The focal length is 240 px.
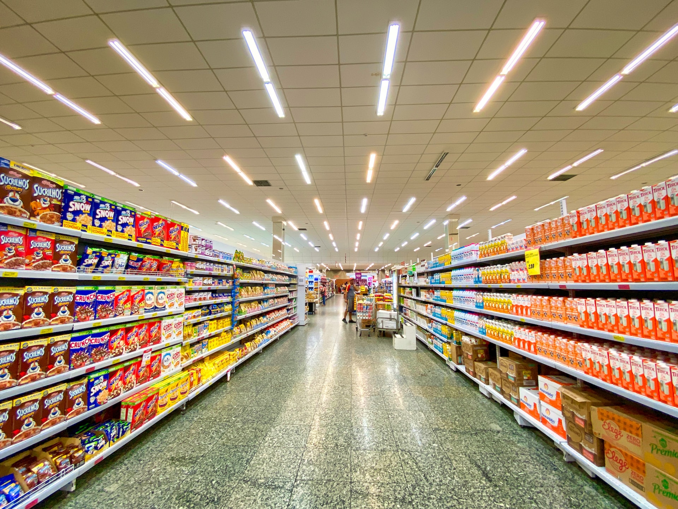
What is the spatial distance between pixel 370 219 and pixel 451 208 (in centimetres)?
332

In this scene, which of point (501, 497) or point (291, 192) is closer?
point (501, 497)

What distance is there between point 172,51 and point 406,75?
10.2ft

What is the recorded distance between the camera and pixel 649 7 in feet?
8.52

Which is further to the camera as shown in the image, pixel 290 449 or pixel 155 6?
pixel 155 6

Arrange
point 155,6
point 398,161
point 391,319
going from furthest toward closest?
point 391,319, point 398,161, point 155,6

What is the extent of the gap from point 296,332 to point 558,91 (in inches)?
310

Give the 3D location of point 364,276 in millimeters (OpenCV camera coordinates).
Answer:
(3428, 2955, 32344)

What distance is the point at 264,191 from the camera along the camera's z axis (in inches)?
302

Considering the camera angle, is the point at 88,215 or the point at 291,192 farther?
the point at 291,192

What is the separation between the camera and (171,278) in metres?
2.66

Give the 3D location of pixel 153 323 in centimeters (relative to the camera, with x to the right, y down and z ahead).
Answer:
(-189, 70, 246)

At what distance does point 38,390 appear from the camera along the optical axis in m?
1.64

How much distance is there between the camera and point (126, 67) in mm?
3342

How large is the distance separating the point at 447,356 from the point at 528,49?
4.61 meters

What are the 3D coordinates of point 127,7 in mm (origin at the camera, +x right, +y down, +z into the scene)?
(-2290, -2665, 2613)

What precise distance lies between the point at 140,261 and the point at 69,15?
9.64ft

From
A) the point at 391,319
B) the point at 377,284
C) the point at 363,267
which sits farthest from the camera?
the point at 363,267

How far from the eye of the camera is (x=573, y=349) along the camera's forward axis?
1.96m

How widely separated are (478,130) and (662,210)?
381 centimetres

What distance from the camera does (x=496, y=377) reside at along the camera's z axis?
287 cm

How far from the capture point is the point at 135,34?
9.52 feet

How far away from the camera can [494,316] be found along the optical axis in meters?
3.34
